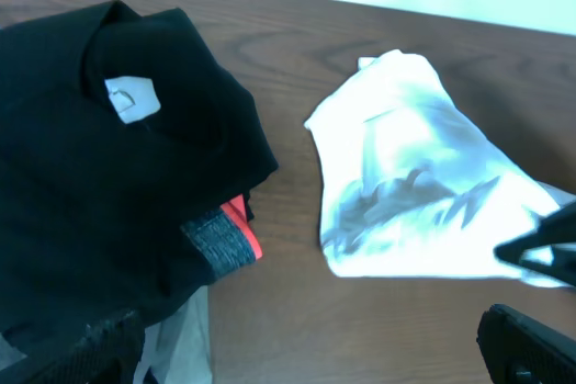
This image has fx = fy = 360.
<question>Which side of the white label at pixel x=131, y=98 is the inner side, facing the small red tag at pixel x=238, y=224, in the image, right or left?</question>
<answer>right</answer>
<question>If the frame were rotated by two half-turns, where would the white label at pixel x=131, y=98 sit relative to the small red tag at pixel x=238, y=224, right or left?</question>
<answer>left</answer>
